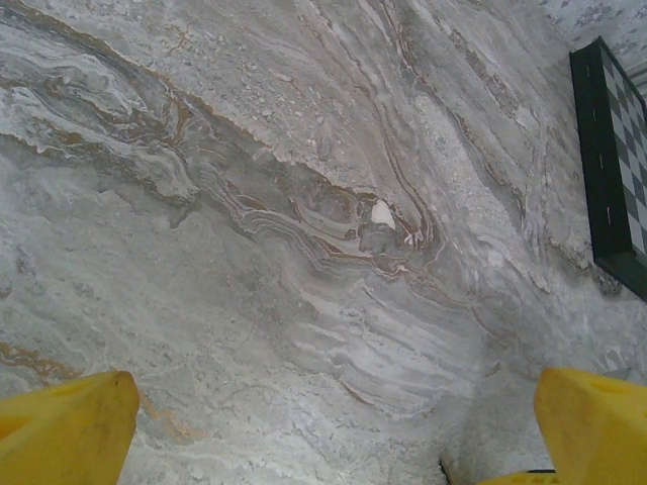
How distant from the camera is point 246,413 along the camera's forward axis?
175 mm

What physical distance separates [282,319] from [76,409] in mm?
127

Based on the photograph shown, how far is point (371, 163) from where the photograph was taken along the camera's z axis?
0.869ft

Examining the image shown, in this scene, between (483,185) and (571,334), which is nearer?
(483,185)

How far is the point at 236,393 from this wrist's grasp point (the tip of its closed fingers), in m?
0.096

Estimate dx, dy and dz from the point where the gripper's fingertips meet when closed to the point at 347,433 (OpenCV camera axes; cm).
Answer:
(0.8, 6.4, 11.1)

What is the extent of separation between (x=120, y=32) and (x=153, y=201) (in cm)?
8.1

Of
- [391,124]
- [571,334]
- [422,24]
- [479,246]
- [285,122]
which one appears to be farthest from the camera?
[571,334]

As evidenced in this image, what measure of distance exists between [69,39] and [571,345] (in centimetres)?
45.1

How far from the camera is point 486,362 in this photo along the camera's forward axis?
0.292 m

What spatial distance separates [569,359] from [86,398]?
0.416 m

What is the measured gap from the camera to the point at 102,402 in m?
0.080

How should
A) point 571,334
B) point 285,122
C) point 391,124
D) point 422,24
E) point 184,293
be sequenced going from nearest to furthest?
point 184,293 → point 285,122 → point 391,124 → point 422,24 → point 571,334

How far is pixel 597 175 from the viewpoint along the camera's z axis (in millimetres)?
502

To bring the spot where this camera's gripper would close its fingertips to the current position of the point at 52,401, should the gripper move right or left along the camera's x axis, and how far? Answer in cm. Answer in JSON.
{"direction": "left", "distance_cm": 5.3}

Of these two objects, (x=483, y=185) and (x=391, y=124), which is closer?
(x=391, y=124)

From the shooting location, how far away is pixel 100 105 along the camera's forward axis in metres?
0.167

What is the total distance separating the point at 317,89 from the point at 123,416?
0.215 m

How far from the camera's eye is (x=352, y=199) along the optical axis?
0.807ft

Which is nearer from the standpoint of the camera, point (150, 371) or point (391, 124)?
point (150, 371)

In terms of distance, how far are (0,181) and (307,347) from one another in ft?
0.473

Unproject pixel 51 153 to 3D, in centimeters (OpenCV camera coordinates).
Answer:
(-10.7, -3.5, 15.1)

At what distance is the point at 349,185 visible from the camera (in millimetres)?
247

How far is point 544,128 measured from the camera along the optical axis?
47.1 cm

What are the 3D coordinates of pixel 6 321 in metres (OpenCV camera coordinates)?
(-0.108, 0.027, 0.132)

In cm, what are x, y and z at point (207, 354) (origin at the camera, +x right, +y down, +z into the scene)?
(-5.2, 4.8, 17.0)

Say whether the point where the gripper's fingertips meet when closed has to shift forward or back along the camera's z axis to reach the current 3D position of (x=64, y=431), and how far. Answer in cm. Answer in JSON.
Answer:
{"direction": "back", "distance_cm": 2.4}
